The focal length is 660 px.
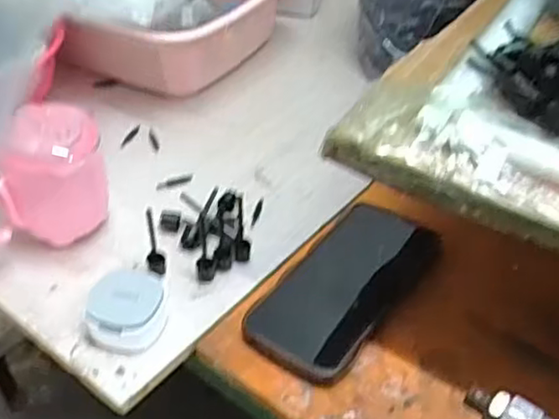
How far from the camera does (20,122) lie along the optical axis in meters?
0.483

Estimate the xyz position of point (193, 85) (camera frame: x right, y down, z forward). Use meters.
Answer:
(-0.090, -0.129, 0.685)

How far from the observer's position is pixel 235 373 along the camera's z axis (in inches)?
17.60

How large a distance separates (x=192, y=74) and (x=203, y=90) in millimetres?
31

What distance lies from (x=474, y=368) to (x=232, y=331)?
0.560 ft

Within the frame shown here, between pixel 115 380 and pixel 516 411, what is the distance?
251 millimetres

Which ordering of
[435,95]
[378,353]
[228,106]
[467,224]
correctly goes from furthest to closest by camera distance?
[228,106], [467,224], [378,353], [435,95]

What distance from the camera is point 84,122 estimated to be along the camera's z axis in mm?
501

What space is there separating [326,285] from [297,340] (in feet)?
0.168

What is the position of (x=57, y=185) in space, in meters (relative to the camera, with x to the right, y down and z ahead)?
(-0.161, -0.017, 0.474)

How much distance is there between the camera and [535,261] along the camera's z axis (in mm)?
515

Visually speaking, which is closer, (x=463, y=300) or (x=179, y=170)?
(x=463, y=300)

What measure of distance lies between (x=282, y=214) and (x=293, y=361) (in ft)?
0.504

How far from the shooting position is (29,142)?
0.474m

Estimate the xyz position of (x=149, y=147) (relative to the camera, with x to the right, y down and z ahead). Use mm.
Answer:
(-125, -59, 634)

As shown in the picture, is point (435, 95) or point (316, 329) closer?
point (435, 95)

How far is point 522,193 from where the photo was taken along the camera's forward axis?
0.363 metres

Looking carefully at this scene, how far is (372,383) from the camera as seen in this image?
17.27 inches

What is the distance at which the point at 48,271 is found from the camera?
0.515 metres

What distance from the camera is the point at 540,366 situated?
18.27 inches

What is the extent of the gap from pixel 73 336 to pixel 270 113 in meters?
0.323

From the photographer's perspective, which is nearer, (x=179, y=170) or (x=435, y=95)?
(x=435, y=95)

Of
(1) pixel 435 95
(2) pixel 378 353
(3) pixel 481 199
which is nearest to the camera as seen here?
(3) pixel 481 199
